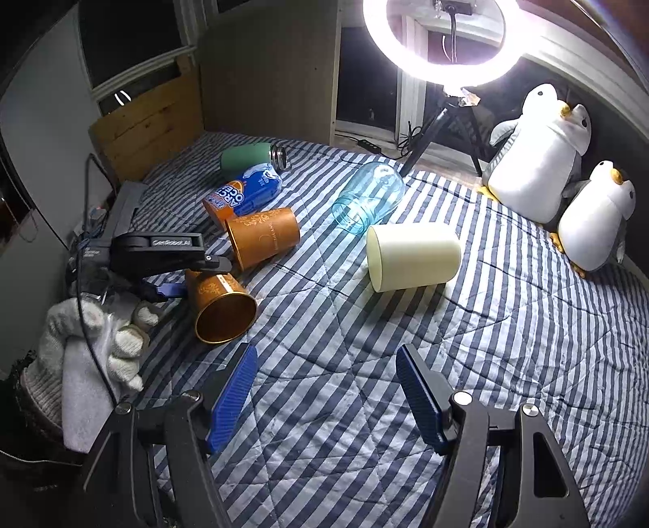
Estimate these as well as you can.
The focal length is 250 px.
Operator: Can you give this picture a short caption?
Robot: Cups and plush penguins on a bed
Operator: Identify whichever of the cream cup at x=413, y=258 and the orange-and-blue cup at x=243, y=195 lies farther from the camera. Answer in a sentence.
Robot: It would be the orange-and-blue cup.
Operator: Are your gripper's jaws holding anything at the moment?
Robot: No, the jaws at the bottom of the view are empty.
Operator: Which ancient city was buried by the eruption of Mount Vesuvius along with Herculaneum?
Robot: Pompeii was buried by the eruption in AD 79.
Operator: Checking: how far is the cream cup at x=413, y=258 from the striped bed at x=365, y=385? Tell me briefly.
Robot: Estimated: 0.14 meters.
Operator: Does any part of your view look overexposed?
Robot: Yes, the glowing ring light at the top is blown out to pure white.
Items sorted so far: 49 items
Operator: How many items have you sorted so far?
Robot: 49 items
